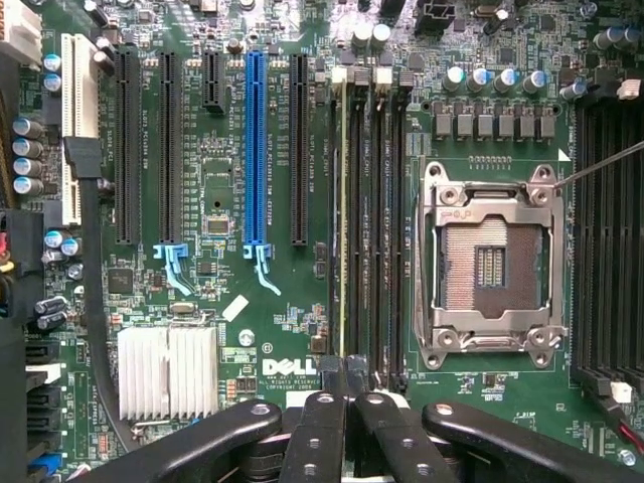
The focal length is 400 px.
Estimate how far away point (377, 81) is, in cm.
17.5
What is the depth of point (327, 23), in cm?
19.4
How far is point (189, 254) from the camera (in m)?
0.194
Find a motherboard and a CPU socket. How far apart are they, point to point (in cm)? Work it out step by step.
Motherboard: at (327, 180), depth: about 19.5 cm
CPU socket: at (488, 247), depth: about 19.5 cm
Offset across the image: about 8.6 cm
Depth offset = 19.5 - 19.5 = 0.0 cm
Distance = sqrt(offset across the image^2 + depth offset^2) = sqrt(8.6^2 + 0.0^2) = 8.6 cm
